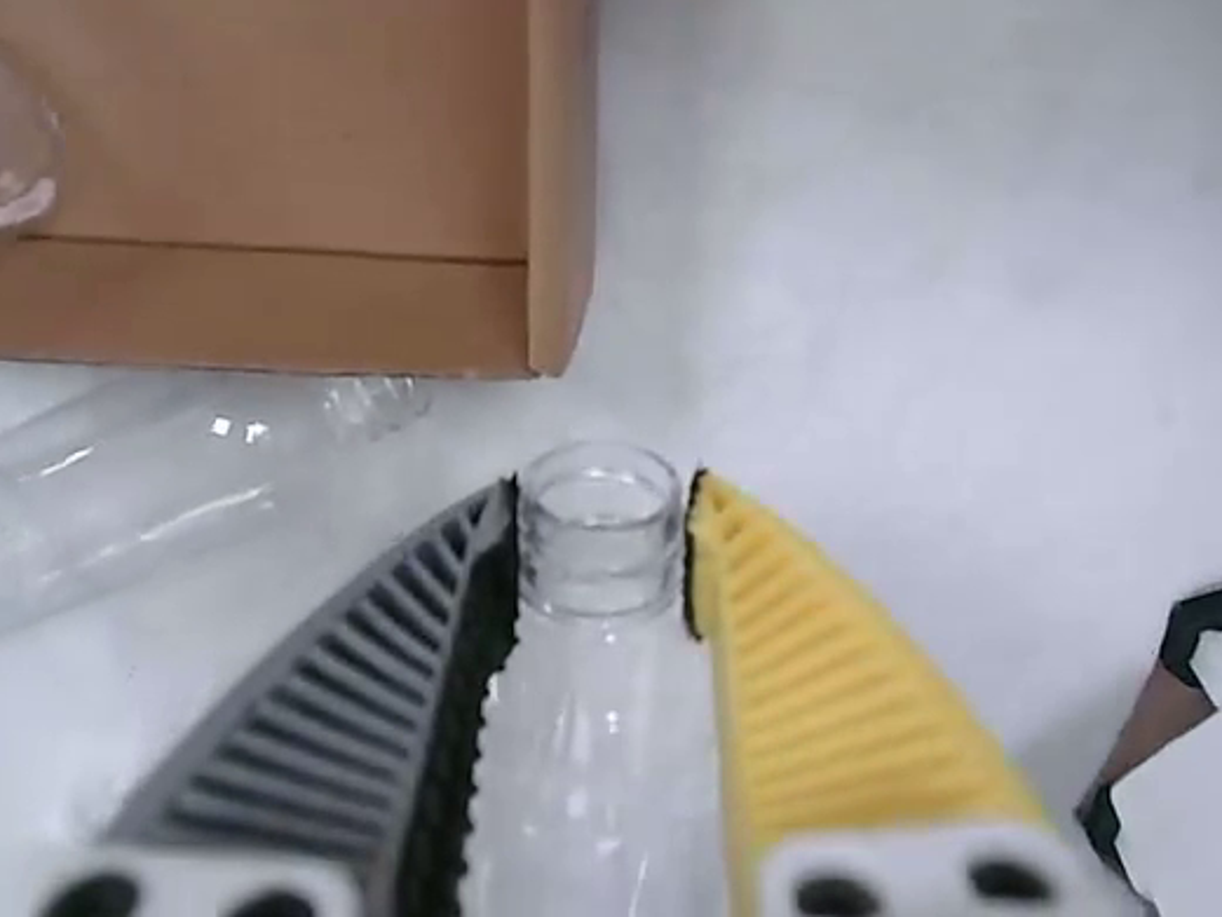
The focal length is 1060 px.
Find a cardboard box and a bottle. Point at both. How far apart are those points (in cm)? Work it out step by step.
Cardboard box: at (303, 19), depth: about 19.3 cm
Bottle: at (151, 470), depth: about 23.3 cm
Gap across the image: about 9.7 cm
Depth gap = 23.3 - 19.3 = 4.0 cm
Straight-line distance = sqrt(gap across the image^2 + depth gap^2) = sqrt(9.7^2 + 4.0^2) = 10.5 cm
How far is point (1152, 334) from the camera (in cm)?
21.0
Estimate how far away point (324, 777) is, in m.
0.086
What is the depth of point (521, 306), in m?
0.186
